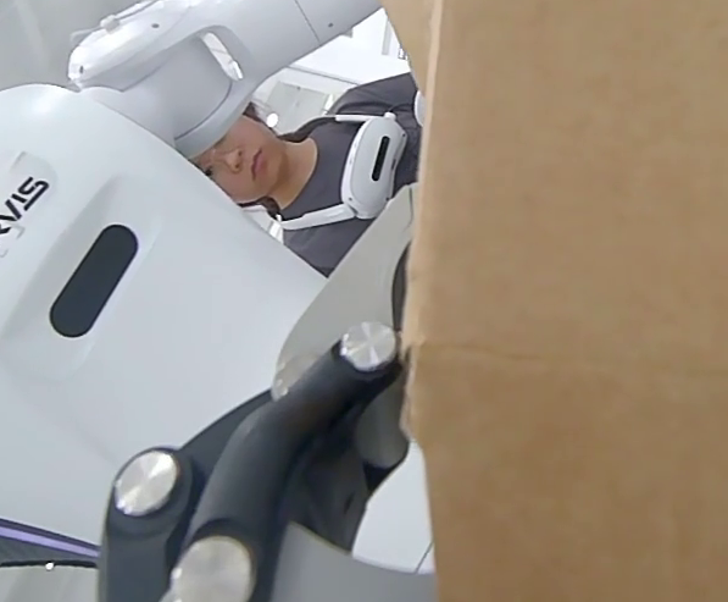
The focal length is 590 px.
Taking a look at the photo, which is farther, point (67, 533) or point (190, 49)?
point (190, 49)

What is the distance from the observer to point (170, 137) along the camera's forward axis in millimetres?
520

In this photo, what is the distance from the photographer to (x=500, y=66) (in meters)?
0.071

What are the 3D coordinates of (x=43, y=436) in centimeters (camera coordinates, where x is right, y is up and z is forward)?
(-16.2, -6.6, 33.1)

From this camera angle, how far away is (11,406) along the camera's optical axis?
1.057ft

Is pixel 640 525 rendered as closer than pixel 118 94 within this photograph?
Yes

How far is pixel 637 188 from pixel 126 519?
0.236 ft

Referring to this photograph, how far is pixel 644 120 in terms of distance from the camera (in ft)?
0.219

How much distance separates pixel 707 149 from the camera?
0.212 ft

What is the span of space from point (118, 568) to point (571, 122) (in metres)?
0.074

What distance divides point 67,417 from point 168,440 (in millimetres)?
54

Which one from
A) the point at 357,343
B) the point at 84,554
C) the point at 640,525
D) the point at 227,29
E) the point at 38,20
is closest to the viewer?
the point at 640,525

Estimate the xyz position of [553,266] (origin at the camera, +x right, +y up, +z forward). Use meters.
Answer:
(0.020, 0.004, 0.062)

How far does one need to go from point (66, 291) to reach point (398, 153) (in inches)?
23.54

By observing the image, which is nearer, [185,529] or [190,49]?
[185,529]

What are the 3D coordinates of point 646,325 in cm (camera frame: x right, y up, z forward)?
(3.0, -0.3, 6.0)

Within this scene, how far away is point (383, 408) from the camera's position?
0.085 meters

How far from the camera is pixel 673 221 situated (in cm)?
6.3

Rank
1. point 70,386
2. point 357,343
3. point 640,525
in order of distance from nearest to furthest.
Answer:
point 640,525, point 357,343, point 70,386

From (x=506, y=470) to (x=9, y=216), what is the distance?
343mm

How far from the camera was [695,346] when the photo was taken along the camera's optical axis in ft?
0.195

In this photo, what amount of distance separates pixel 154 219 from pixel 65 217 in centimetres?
5.2

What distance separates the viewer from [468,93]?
70 millimetres
